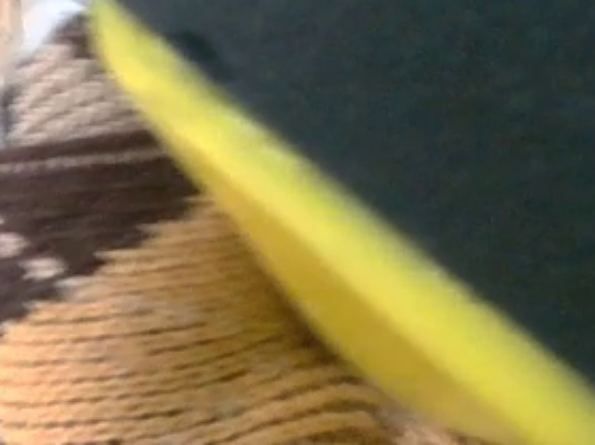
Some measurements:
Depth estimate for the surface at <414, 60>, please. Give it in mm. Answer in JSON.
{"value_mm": 44}
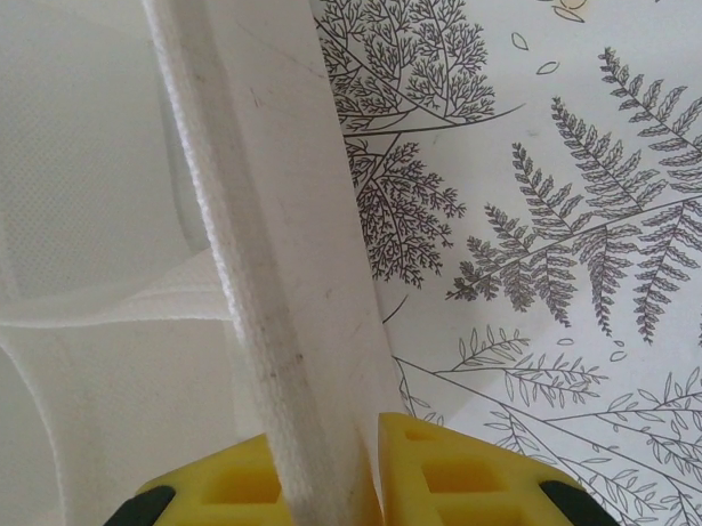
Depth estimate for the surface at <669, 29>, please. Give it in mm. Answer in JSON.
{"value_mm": 132}
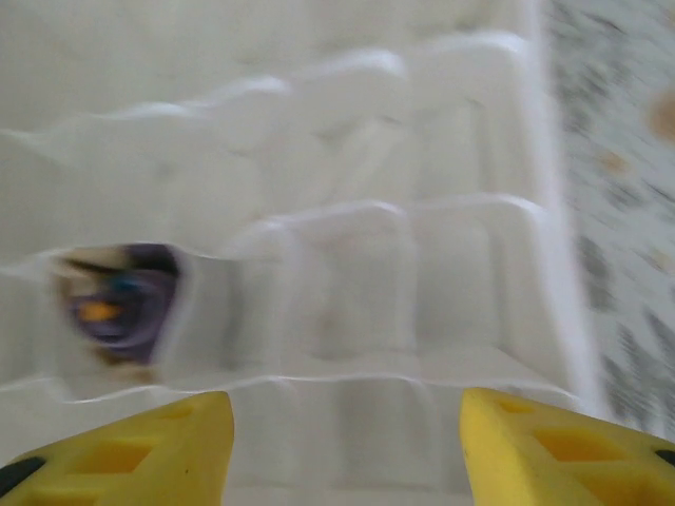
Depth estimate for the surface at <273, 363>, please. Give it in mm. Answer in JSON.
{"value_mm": 284}
